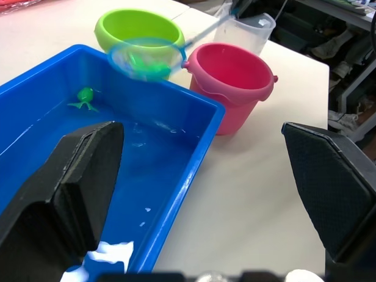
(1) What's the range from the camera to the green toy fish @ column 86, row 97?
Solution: I'd say 0.303 meters.
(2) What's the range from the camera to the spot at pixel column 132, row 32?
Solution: I'd say 0.360 meters.
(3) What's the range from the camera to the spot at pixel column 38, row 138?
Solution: I'd say 0.260 meters.
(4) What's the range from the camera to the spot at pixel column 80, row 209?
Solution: I'd say 0.062 meters.
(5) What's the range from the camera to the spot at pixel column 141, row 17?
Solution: I'd say 0.356 meters.
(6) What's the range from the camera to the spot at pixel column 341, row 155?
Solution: I'd say 0.066 meters.
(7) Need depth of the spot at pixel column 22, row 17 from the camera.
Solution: Estimated at 0.459 meters.
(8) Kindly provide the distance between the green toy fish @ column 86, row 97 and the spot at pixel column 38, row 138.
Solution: Around 0.076 meters, point to point.
